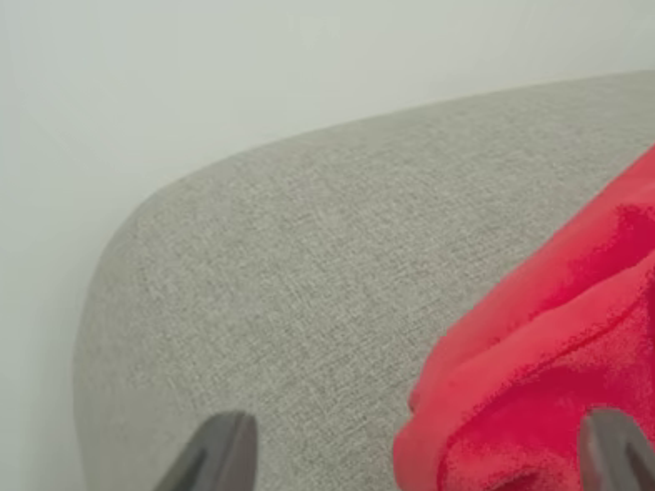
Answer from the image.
Is the point at column 277, row 167 more remote from the camera than the point at column 299, row 27? -> no
Need to know the nearer one: the point at column 435, row 255 or the point at column 320, row 119. -> The point at column 435, row 255, it seems.
What's the distance from my viewpoint to the point at column 142, row 435? -> Roughly 22.8 cm.
